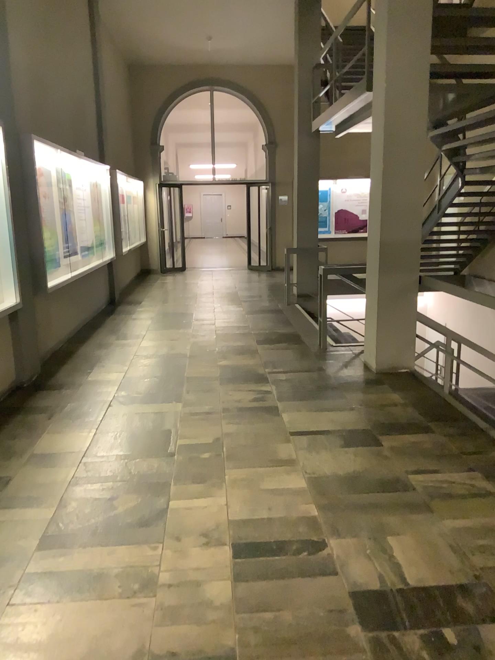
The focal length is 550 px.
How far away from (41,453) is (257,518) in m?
1.56

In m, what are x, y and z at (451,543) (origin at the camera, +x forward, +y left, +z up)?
(2.46, -0.92, -1.00)

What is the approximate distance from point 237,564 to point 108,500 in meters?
0.88

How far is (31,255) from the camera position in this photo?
15.4 ft

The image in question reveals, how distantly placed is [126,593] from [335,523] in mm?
1022

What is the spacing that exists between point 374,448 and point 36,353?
3.04 m

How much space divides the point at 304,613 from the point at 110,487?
4.54ft

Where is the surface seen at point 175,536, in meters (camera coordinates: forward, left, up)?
(2.56, 0.33, -1.00)

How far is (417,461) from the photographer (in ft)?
10.8

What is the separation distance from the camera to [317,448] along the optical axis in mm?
3488

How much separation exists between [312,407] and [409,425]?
74 centimetres

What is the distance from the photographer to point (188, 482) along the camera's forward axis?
307 centimetres

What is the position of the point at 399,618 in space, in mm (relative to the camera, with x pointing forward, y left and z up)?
(2012, -564, -1090)

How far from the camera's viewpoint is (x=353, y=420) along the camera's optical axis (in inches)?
155

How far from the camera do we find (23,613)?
2.08m

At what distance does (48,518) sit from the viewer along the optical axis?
2.73 m

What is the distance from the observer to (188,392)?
459 cm

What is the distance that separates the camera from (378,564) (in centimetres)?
232
